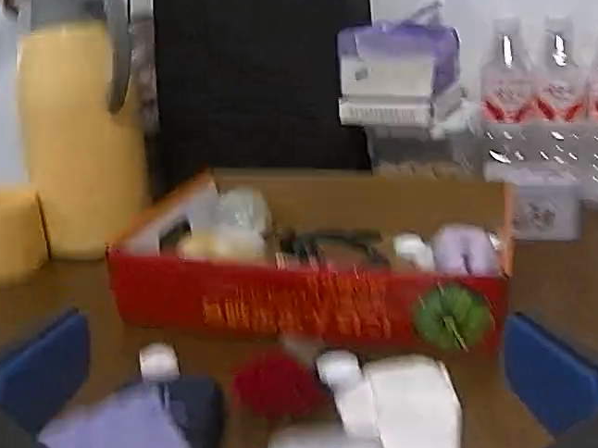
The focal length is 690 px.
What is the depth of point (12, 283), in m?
0.660
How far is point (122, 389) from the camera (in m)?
0.438
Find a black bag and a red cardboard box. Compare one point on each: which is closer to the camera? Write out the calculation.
Black bag: at (248, 18), depth ~ 77.2 cm
Red cardboard box: at (160, 290), depth ~ 55.1 cm
Depths: 55.1 < 77.2
Closer: red cardboard box
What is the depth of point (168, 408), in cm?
39.8
